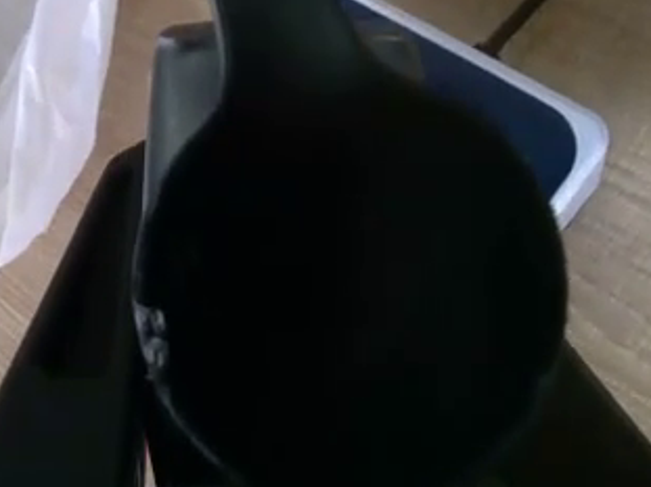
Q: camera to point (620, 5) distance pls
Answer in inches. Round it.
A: Looks like 9 inches.
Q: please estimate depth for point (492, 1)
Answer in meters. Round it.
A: Roughly 0.24 meters from the viewpoint.
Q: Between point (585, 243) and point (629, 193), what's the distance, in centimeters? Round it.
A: Approximately 2 centimeters.
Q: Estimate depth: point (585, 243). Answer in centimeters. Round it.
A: Approximately 22 centimeters.
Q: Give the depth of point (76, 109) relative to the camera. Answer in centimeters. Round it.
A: I'd say 23 centimeters.
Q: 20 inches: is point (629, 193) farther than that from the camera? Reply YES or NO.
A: NO
